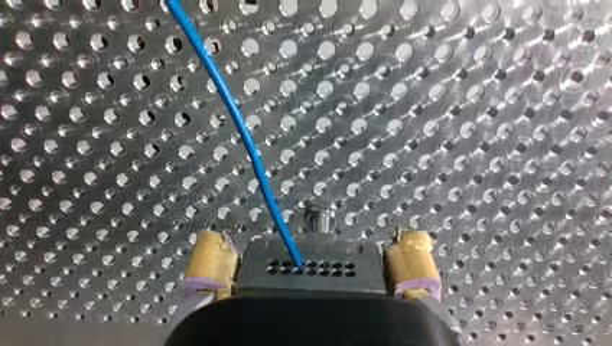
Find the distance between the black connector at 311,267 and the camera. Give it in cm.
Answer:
13.5 cm.
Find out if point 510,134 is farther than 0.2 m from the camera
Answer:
Yes.
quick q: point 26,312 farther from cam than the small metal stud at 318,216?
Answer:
Yes.
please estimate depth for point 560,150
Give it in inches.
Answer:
That's 9.6 in.
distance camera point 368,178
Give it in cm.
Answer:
Approximately 25.8 cm.
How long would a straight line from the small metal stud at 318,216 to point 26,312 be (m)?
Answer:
The distance is about 0.231 m.
